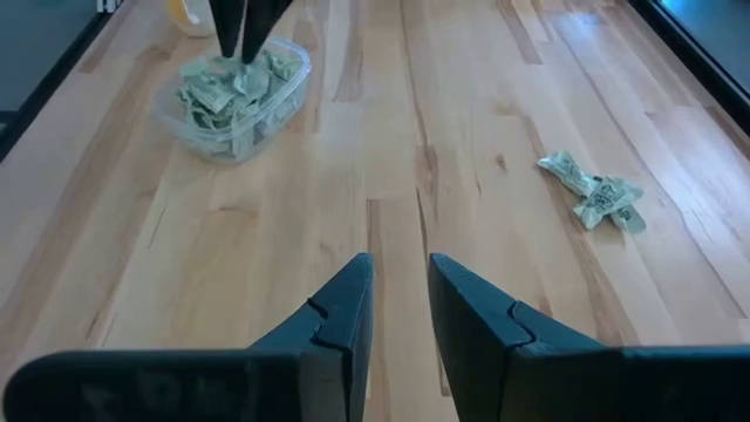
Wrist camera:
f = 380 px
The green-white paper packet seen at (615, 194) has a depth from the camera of 12.5 in.
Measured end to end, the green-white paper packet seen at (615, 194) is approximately 2.0 in.
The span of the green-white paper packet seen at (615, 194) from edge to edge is 1.0 in.
